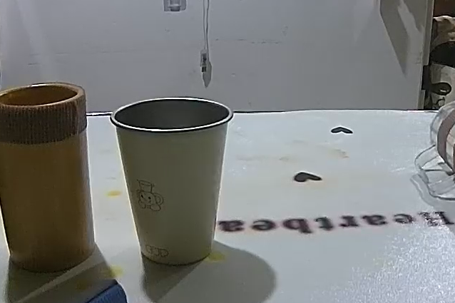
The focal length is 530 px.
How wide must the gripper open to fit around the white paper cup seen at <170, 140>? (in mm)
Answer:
63
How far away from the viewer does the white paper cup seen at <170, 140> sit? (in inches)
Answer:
12.2
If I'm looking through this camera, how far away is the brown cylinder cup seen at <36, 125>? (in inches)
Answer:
11.5
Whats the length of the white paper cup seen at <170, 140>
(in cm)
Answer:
11.3
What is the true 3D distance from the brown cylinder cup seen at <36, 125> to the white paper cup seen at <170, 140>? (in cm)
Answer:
8.4
